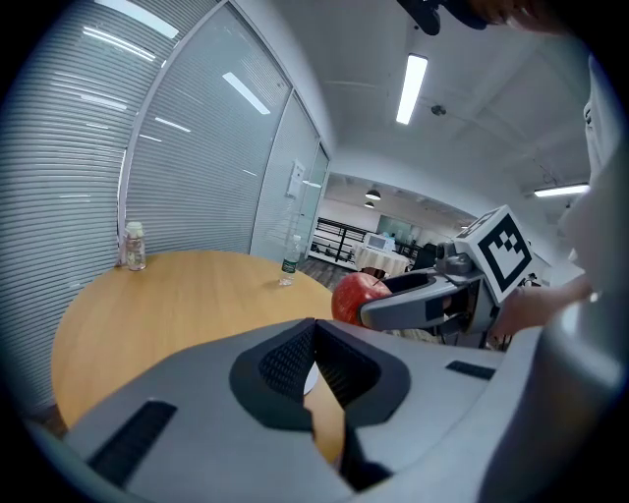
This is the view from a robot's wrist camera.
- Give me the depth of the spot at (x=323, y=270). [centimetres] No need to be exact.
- It's roughly 300 cm from the lens.
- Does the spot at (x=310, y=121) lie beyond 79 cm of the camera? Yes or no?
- yes
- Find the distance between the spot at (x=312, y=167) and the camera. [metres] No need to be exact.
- The depth is 2.21 m.
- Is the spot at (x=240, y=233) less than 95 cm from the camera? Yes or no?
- no
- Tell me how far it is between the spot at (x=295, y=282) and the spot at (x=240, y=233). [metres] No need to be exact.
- That's roughly 0.84 m.
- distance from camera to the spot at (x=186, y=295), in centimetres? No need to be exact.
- Close to 39 cm.
